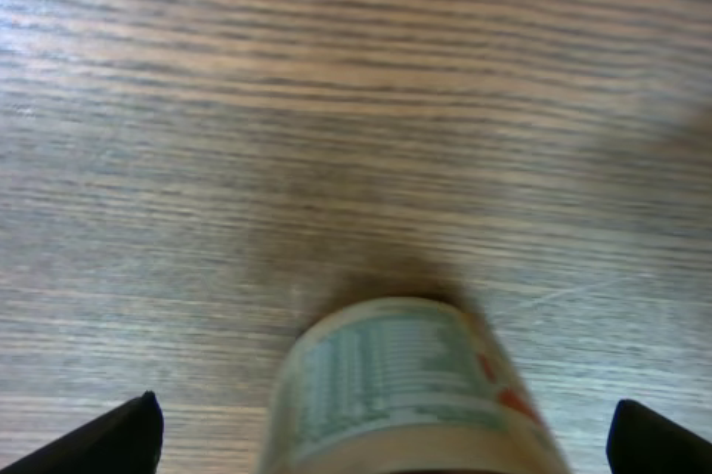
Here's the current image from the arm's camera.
The gap from the gripper tips to the jar is around 0.7 inches.
